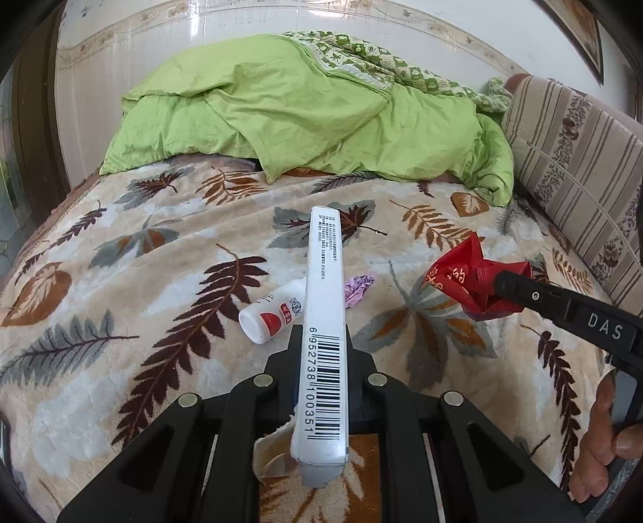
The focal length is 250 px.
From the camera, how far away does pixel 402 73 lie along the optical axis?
1.718ft

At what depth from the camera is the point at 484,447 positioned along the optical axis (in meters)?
0.04

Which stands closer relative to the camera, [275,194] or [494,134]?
[275,194]

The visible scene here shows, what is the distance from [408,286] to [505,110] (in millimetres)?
792

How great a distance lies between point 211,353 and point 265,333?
0.156 feet

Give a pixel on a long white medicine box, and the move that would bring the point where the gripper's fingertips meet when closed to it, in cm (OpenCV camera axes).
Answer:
(326, 282), offset (0.2, -3.0, -4.0)

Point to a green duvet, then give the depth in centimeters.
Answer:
(302, 113), 38.8 centimeters

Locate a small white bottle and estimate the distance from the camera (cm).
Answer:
(273, 314), 17.6 cm

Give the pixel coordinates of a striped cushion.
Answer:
[575, 161]

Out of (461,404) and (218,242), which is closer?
(461,404)

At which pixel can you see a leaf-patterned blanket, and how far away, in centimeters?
(161, 282), 20.7 centimeters

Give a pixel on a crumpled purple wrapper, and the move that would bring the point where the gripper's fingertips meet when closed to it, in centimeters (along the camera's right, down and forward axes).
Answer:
[358, 288], offset (3.4, -1.7, 9.1)

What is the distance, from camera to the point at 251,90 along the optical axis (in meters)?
0.37

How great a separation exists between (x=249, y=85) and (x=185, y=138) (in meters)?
0.16

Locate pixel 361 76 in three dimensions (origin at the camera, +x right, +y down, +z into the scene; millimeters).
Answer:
(91, -430, 426)

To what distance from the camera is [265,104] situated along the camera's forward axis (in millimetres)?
374

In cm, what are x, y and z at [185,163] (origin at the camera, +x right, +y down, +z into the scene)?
(-27.4, -21.3, 41.8)

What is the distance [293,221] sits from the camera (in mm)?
314

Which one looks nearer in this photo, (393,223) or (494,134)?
(393,223)

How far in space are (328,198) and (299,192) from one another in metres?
0.05

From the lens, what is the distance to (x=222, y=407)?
0.227ft

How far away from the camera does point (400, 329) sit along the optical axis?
0.685ft

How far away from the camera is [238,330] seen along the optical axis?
0.19 m
